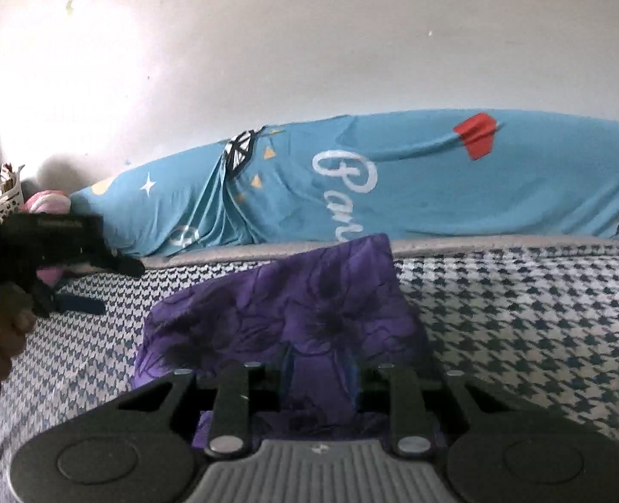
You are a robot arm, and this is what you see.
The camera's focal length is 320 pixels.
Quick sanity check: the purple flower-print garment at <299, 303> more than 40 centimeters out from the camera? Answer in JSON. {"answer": false}
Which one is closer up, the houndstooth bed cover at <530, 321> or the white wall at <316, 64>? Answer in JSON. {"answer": "houndstooth bed cover"}
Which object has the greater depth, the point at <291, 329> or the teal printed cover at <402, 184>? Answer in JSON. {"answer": "teal printed cover at <402, 184>"}
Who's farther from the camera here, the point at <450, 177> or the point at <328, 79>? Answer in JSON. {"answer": "point at <328, 79>"}
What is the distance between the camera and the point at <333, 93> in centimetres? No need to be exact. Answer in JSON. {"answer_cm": 44}
